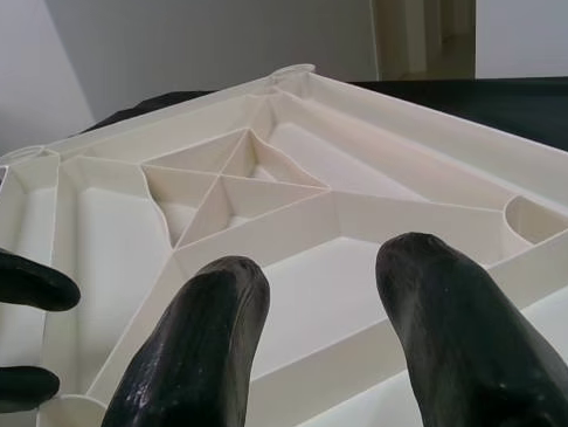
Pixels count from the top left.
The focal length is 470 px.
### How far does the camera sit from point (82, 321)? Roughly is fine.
about 0.24 meters

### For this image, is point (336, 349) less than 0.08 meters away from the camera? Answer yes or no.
no

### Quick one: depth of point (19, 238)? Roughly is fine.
about 0.33 meters

